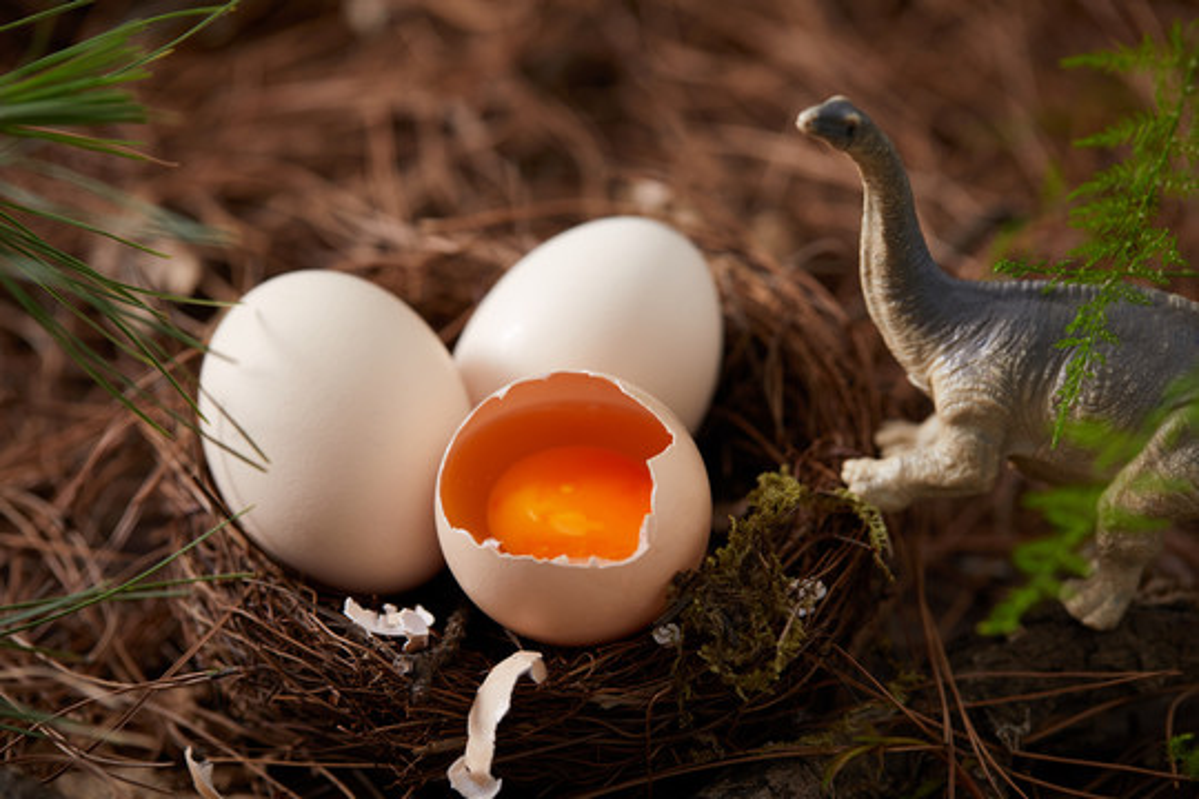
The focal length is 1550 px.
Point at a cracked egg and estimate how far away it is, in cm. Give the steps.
Pixel: (571, 507)
Opposite edges: (469, 595), (678, 418)
Apparent span = √((678 − 469)² + (595 − 418)²) = 274 px
Real span ≈ 4.3 cm
Distance from the camera = focal length × real span / apparent span = 1550 × 4.3 / 274 = 24.3 cm
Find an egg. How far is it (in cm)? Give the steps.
Pixel: (331, 427)
Opposite edges: (289, 274), (376, 591)
Apparent span = √((376 − 289)² + (591 − 274)²) = 329 px
Real span ≈ 5.2 cm
Distance from the camera = focal length × real span / apparent span = 1550 × 5.2 / 329 = 24.5 cm
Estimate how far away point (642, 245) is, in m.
0.268
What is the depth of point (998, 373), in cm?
23.5
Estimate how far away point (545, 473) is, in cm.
25.3
